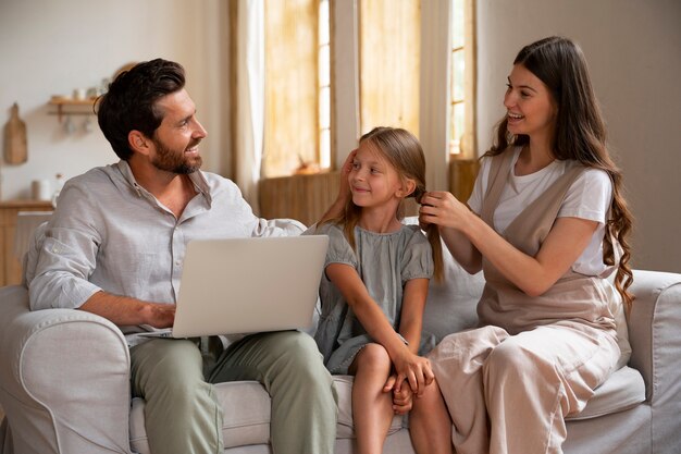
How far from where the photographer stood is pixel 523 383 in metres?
1.90

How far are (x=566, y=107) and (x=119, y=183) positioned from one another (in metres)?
1.17

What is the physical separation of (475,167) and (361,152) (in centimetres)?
234

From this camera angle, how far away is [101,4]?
7.09m

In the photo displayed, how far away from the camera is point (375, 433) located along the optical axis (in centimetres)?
190

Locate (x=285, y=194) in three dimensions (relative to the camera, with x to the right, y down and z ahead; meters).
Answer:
(-0.44, -0.26, 6.73)

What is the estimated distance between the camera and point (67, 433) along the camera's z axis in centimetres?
176

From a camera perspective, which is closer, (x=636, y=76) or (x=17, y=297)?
(x=17, y=297)

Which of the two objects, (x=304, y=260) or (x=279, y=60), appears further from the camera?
(x=279, y=60)

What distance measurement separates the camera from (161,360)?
1835 mm

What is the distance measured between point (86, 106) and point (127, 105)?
507 centimetres

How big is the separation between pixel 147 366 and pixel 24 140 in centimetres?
548

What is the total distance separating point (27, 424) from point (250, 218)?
0.83m

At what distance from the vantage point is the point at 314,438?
181 cm

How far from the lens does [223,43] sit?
299 inches

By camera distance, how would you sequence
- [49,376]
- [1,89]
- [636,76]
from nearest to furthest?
[49,376], [636,76], [1,89]

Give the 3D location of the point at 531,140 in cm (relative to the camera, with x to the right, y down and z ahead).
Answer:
(52, -24, 234)

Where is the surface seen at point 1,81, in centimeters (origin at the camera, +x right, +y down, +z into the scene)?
(-271, -117, 680)

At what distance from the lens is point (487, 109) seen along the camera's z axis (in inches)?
178

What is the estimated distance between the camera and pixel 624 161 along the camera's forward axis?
3.68 metres

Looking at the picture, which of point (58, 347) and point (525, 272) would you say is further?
point (525, 272)

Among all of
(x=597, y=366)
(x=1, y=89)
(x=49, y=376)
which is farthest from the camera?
(x=1, y=89)

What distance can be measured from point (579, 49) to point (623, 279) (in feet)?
2.09
